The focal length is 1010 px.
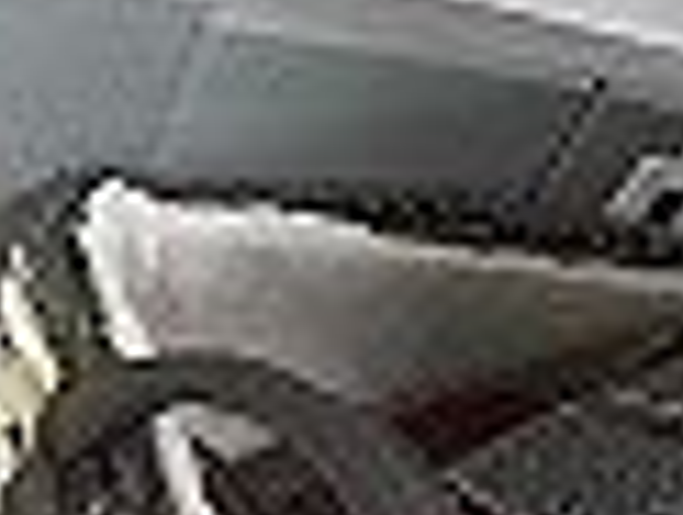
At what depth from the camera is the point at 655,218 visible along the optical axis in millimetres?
355

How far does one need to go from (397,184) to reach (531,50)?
56mm

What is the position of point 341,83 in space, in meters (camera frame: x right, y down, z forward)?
(0.000, -0.046, 0.267)

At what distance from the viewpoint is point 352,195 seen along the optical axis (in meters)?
0.294

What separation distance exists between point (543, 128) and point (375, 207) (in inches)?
2.41

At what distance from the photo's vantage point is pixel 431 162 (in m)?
0.299

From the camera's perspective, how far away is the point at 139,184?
25.4 cm

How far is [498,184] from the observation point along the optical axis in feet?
1.038

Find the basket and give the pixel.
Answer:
(139,397)

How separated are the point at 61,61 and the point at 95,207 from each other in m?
0.035

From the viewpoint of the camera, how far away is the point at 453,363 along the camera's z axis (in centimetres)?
31.8

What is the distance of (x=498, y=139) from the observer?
304 millimetres

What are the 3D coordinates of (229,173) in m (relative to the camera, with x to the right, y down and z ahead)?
(-0.031, -0.023, 0.271)

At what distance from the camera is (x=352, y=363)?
12.12 inches
